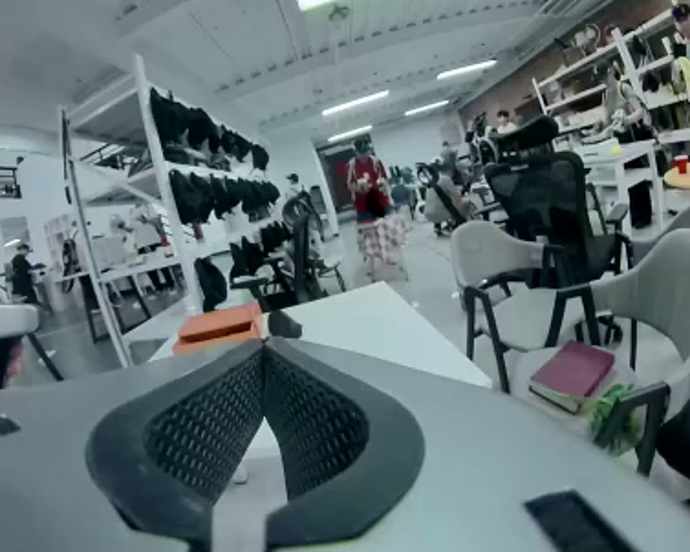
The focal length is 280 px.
* **case pixel:** (286, 324)
